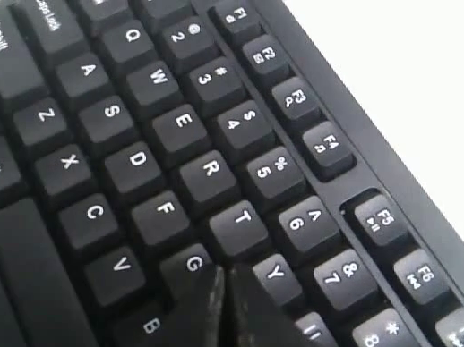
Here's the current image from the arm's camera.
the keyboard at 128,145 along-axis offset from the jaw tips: 3.9 cm.
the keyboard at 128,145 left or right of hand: Left.
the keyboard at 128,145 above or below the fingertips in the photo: Above.
